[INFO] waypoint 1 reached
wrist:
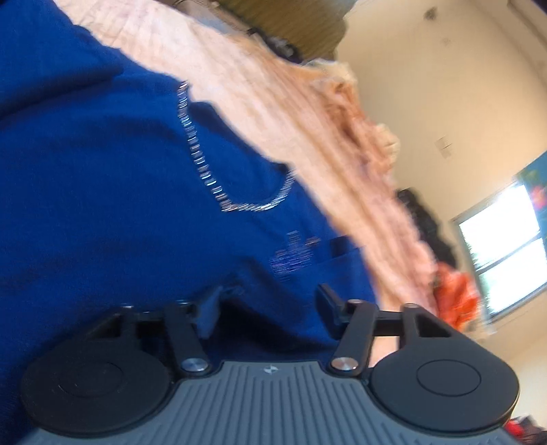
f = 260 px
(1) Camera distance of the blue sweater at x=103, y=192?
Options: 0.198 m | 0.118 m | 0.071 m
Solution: 0.118 m
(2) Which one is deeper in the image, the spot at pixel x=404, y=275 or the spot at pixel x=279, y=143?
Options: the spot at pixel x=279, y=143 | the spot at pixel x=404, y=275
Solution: the spot at pixel x=404, y=275
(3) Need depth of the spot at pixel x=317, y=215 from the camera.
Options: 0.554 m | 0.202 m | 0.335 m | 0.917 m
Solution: 0.335 m
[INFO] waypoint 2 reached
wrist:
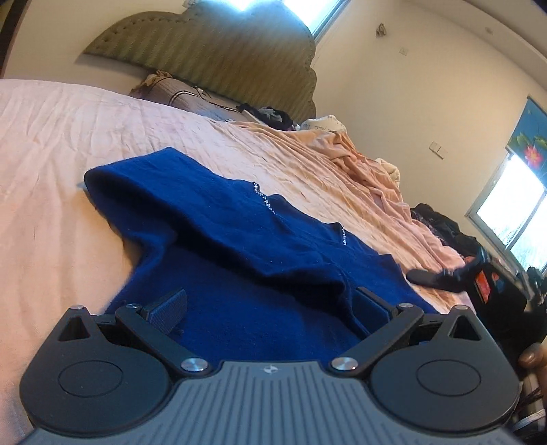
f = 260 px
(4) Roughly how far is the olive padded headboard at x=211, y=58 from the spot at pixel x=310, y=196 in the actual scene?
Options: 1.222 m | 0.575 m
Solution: 1.222 m
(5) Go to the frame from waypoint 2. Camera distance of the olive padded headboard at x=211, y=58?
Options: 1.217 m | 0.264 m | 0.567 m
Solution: 1.217 m
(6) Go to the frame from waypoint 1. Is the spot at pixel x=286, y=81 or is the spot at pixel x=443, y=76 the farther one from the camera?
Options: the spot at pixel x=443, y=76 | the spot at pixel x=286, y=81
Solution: the spot at pixel x=443, y=76
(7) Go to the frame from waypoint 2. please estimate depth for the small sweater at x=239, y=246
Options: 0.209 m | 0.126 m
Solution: 0.209 m
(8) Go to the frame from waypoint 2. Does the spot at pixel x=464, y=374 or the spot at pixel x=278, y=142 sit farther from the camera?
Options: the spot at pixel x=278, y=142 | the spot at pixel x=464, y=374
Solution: the spot at pixel x=278, y=142
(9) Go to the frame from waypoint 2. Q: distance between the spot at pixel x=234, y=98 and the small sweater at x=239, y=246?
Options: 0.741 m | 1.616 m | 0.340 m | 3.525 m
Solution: 1.616 m
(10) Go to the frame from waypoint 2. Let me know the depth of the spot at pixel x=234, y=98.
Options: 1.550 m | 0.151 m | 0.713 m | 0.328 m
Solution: 1.550 m
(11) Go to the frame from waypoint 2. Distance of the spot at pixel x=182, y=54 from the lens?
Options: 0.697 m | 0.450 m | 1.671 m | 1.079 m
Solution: 1.079 m
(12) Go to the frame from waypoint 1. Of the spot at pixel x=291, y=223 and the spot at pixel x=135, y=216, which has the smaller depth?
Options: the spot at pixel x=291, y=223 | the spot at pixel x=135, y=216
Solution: the spot at pixel x=135, y=216
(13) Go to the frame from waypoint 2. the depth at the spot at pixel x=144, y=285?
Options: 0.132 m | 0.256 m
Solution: 0.132 m
